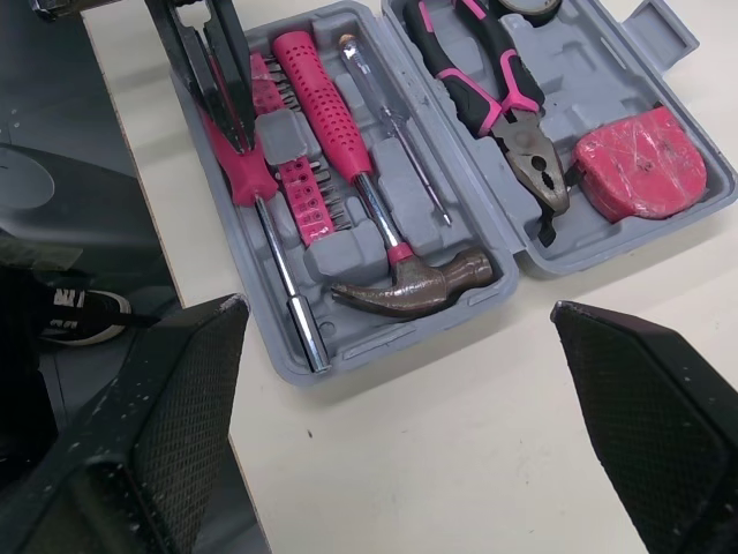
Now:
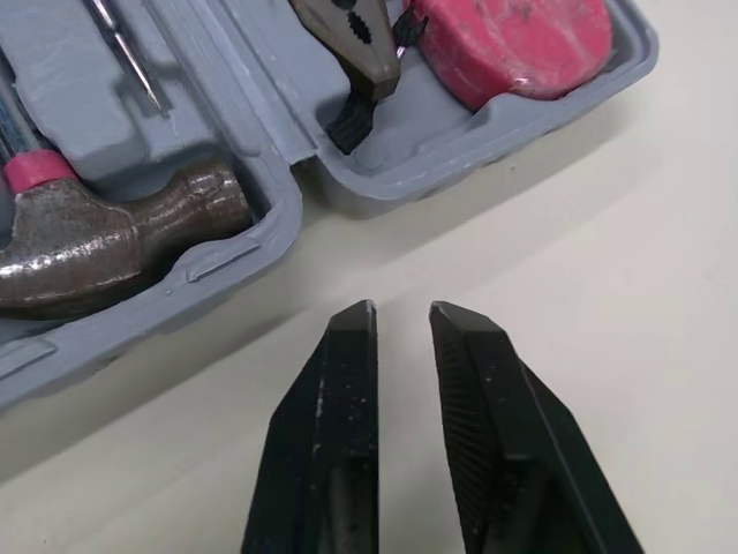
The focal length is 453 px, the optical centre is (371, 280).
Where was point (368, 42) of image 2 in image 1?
[552, 188]
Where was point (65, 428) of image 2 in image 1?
[401, 367]
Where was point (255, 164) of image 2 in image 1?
[496, 253]
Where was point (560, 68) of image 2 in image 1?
[668, 202]
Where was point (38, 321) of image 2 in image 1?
[401, 318]
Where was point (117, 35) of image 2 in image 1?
[429, 187]
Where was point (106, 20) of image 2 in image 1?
[425, 180]
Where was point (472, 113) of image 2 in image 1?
[611, 223]
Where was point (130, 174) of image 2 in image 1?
[435, 254]
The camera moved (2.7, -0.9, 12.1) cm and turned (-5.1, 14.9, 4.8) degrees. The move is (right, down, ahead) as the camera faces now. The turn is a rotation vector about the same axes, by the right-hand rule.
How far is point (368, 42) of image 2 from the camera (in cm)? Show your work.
In image 1: (552, 188)
Lens distortion: small
Corrected for the turn = (552, 188) rotated by (5.1, -14.9, -4.8) degrees = (419, 143)
Shift in y = 143 - 42 = 101 px
Pixels from centre = 143 - 280 = -137 px
Depth = (focal length * move down - pixels from centre * move ahead) / shift = (453 * (-0.9) - (-137) * 12.1) / 101 = (-407.7 - (-1657.7)) / 101 = 1250 / 101 = 12.4 cm
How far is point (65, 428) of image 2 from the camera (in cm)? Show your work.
In image 1: (401, 367)
Lens distortion: small
Corrected for the turn = (401, 367) rotated by (5.1, -14.9, -4.8) degrees = (288, 329)
Shift in x = 288 - 65 = 223 px
Pixels from centre = 288 - 371 = -83 px
Depth = (focal length * move right - pixels from centre * move ahead) / shift = (453 * 2.7 - (-83) * 12.1) / 223 = (1223.1 - (-1004.3)) / 223 = 2227.4 / 223 = 10.0 cm
